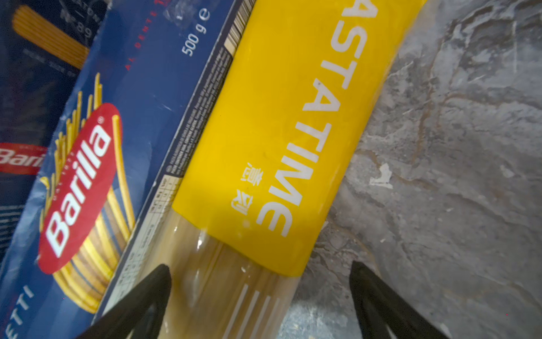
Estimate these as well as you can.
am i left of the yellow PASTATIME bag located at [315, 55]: Yes.
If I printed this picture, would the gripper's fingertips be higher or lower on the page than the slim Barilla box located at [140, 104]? Lower.
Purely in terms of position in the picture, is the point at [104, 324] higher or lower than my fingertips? Lower.
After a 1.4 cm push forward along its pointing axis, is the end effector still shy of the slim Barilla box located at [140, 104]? Yes.
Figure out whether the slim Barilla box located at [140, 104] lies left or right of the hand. Left.
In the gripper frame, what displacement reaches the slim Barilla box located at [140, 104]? Left: 5.9 cm, up: 7.2 cm and forward: 3.2 cm.
